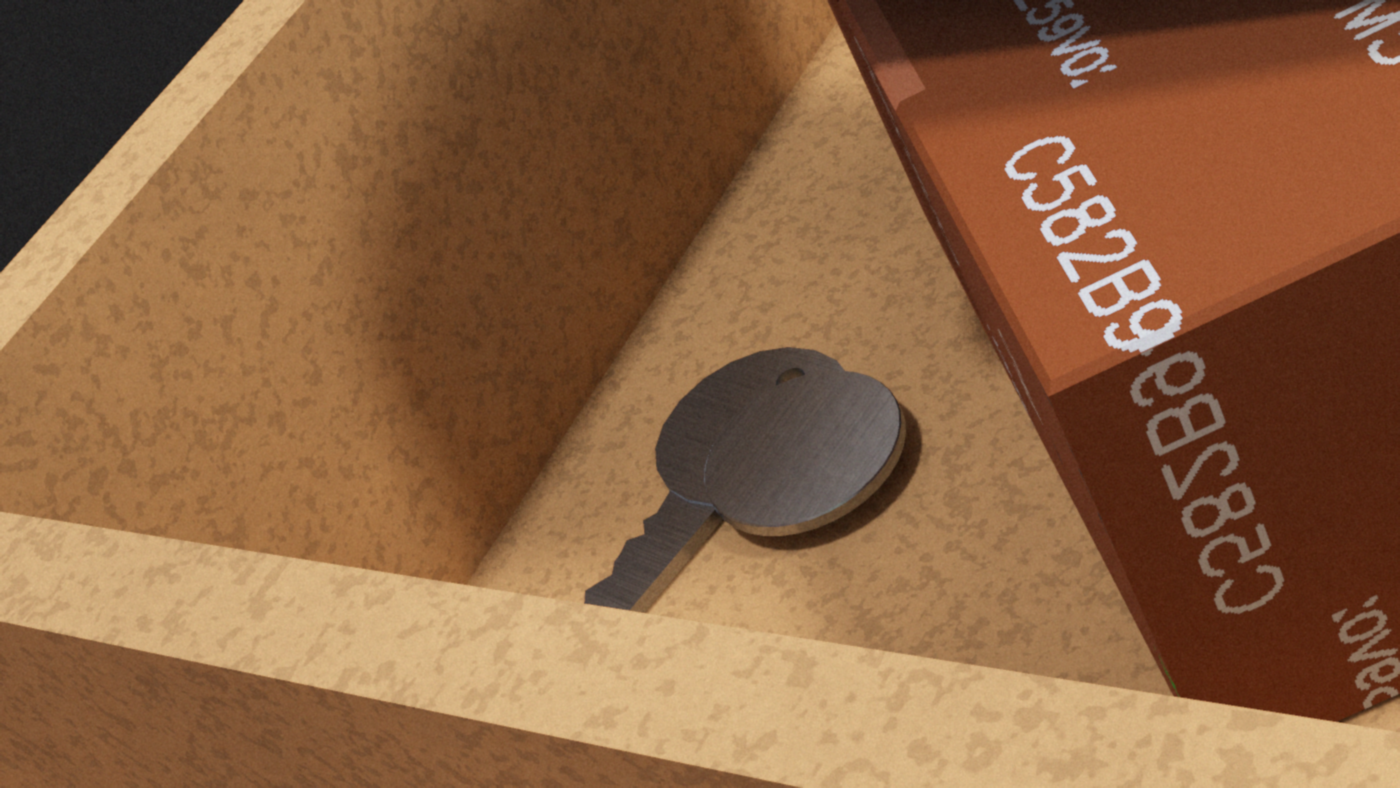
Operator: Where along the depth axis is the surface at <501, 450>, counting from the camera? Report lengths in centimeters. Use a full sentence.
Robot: The distance from the camera to the surface at <501, 450> is 28.4cm.
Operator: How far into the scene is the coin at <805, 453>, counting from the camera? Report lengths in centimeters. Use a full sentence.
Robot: In this image, the depth of the coin at <805, 453> is roughly 26.3cm.
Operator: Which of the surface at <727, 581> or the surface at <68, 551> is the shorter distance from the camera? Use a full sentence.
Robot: Of the two, the surface at <727, 581> and the surface at <68, 551>, the one nearest the camera is the surface at <68, 551>.
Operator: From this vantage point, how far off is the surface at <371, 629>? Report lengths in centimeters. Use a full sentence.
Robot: Along the camera's viewing axis, the surface at <371, 629> is 16.5cm out.
